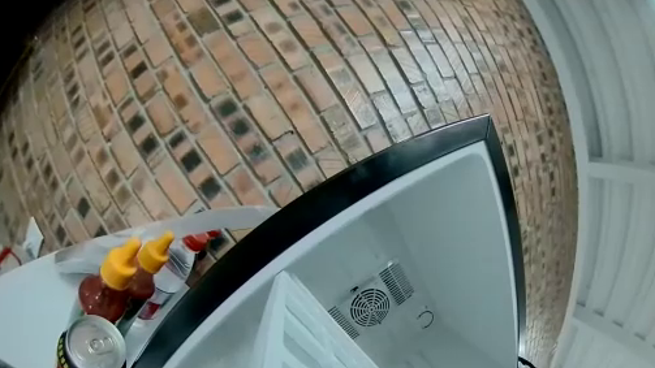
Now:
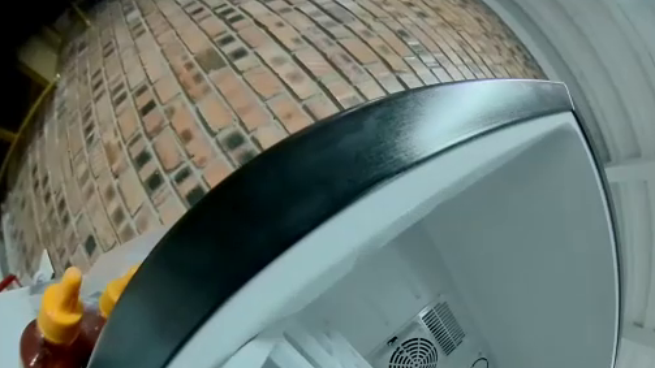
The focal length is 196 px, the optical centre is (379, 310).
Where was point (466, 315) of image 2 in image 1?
[416, 275]
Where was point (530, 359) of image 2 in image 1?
[461, 315]
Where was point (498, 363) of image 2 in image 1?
[441, 317]
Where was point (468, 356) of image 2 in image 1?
[415, 308]
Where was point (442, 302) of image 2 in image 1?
[395, 263]
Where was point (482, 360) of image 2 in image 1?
[428, 313]
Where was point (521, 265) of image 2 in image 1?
[448, 242]
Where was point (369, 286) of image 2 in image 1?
[338, 246]
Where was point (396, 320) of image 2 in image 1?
[358, 274]
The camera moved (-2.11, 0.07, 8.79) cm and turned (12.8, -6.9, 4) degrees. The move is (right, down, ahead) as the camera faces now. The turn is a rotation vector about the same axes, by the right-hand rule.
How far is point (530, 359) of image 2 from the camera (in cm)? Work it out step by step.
In image 1: (461, 315)
Lens distortion: too large to triangulate
Estimated depth ≈ 25.3 cm
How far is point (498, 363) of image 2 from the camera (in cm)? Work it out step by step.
In image 1: (441, 317)
Lens distortion: too large to triangulate
Estimated depth ≈ 34.4 cm
